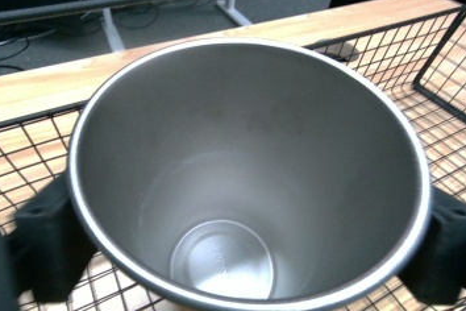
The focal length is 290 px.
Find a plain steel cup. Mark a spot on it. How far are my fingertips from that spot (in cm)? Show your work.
Where the fingertips would meet: pixel (227, 169), depth: about 11.2 cm
Plain steel cup: pixel (249, 168), depth: about 13.0 cm
Ahead = object depth - fingertip depth = 13.0 - 11.2 = 1.8 cm
Right of the fingertips: about 1.2 cm
Down from the fingertips: about 0.0 cm
Straight-line distance = sqrt(ahead^2 + right^2 + down^2) = sqrt(1.8^2 + 1.2^2 + 0.0^2) = 2.2 cm
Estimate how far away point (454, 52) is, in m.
0.32
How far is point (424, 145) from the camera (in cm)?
22.5
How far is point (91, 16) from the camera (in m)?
1.70
